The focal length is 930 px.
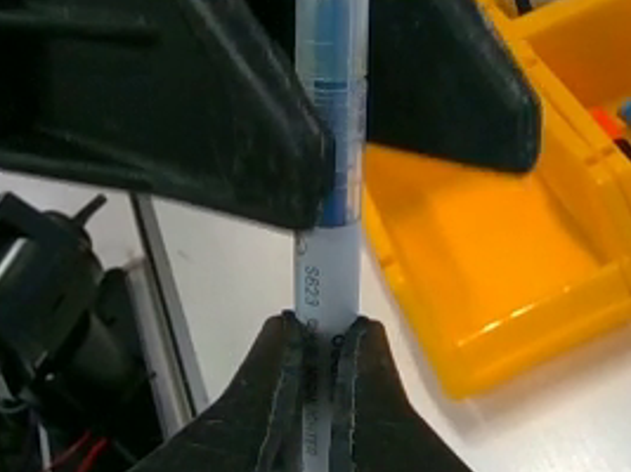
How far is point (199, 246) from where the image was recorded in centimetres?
63.8

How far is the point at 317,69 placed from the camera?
0.417 ft

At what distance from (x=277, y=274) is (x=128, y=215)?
147 millimetres

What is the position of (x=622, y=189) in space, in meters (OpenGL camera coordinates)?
(0.148, 0.022, -0.438)

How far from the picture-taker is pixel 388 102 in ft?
0.520

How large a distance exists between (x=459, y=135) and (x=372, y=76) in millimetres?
21

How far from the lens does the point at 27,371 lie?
0.475 meters

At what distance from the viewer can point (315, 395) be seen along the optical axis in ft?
0.413

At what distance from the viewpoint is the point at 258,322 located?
57.2cm

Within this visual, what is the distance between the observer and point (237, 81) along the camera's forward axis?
122mm

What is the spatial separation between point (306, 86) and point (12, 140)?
0.195 ft

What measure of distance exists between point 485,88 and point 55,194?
2.085 ft

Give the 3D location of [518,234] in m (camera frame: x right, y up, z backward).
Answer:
(0.119, 0.001, -0.536)

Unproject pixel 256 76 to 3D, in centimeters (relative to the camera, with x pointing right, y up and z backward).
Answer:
(-0.8, 2.1, -12.1)

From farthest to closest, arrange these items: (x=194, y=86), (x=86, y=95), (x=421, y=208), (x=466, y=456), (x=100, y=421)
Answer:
(x=421, y=208) → (x=100, y=421) → (x=466, y=456) → (x=86, y=95) → (x=194, y=86)

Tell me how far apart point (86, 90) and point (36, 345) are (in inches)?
13.55

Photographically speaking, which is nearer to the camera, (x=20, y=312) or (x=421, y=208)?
(x=20, y=312)

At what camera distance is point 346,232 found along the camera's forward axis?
13.1cm

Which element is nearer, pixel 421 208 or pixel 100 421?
pixel 100 421

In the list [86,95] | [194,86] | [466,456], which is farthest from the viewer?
[466,456]

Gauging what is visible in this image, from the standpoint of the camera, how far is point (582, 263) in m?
0.505

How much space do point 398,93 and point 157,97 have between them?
0.042 meters
